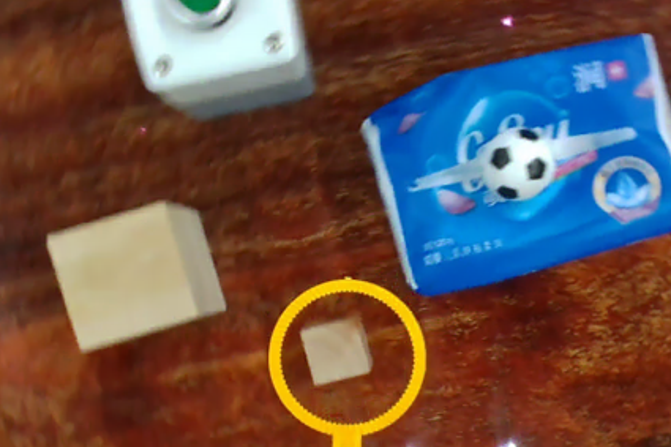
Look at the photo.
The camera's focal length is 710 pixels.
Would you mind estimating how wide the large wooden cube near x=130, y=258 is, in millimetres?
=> Looks like 78mm.
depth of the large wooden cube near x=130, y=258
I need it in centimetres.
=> 34.8cm.
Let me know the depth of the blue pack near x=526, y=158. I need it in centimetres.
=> Roughly 33.7cm from the viewpoint.
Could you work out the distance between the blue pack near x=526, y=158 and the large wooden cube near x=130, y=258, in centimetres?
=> About 19.6cm.
